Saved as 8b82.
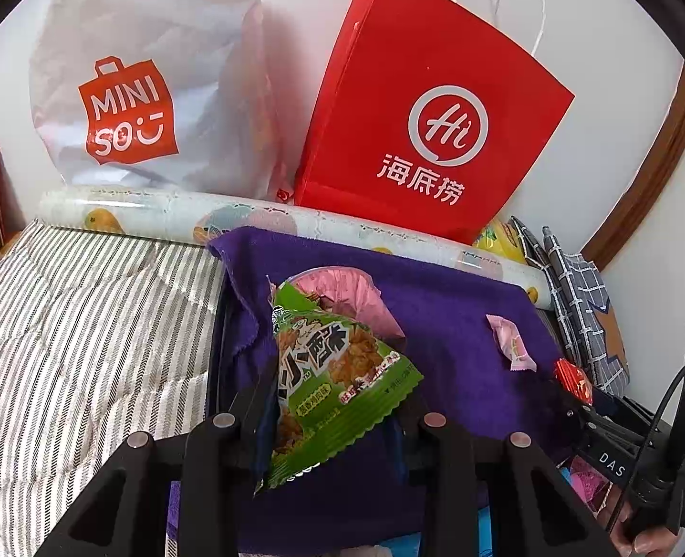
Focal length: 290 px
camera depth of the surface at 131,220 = 0.19 meters.
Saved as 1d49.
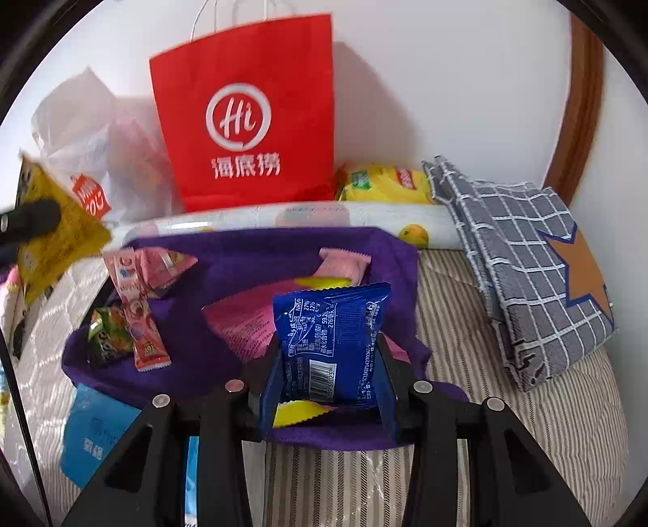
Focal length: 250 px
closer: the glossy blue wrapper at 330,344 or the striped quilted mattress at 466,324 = The glossy blue wrapper.
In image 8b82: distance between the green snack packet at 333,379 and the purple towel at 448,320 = 0.20 meters.
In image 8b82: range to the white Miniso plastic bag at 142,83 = 0.14 meters.
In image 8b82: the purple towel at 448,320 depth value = 0.26 meters.
